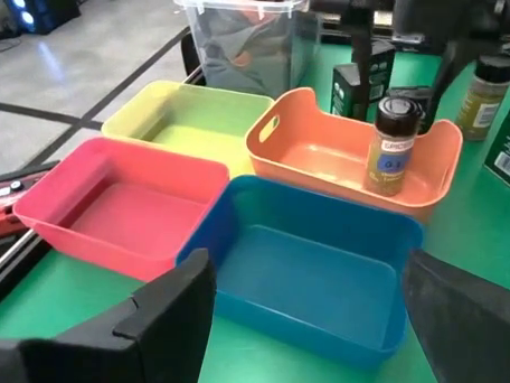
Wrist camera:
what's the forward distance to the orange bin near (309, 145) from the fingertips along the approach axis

38.8 centimeters

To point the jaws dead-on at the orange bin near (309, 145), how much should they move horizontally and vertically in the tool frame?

Right 3.6 centimeters, down 3.6 centimeters

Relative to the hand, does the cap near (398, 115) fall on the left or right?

Right

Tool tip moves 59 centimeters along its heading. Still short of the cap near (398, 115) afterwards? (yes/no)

No

